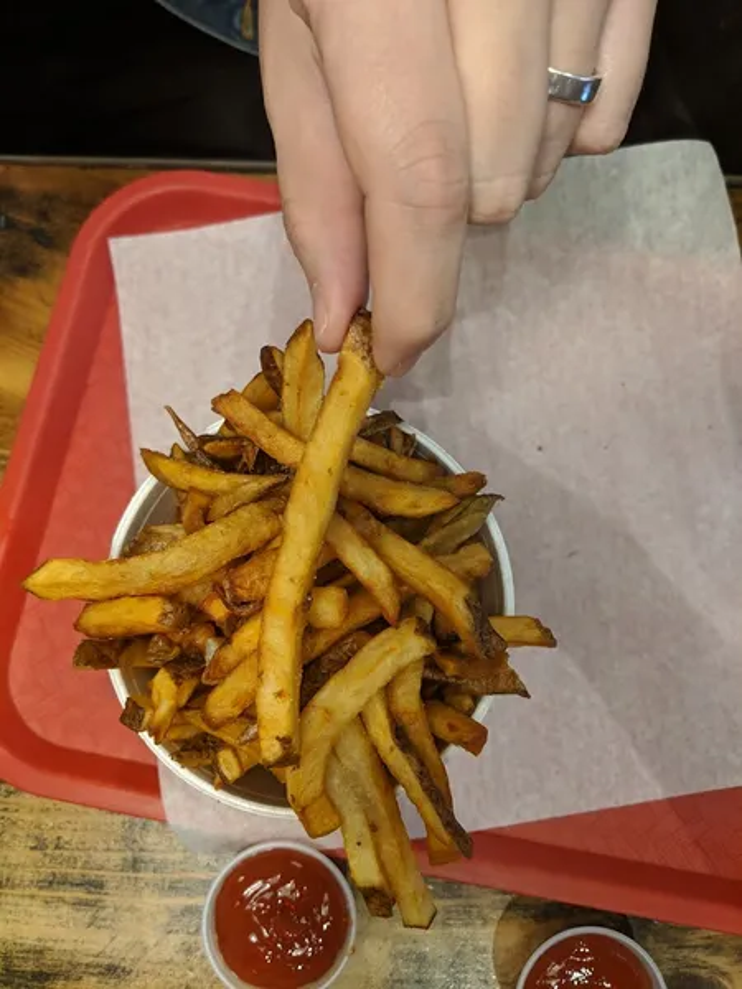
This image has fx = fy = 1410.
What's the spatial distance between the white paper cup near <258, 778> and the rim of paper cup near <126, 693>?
0.042 m
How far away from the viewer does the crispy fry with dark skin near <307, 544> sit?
0.316 m
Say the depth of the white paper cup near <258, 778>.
0.368 m
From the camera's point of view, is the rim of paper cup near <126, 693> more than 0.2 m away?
yep
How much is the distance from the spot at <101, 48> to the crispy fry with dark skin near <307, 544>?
0.221 m
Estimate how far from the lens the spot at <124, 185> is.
0.470 m
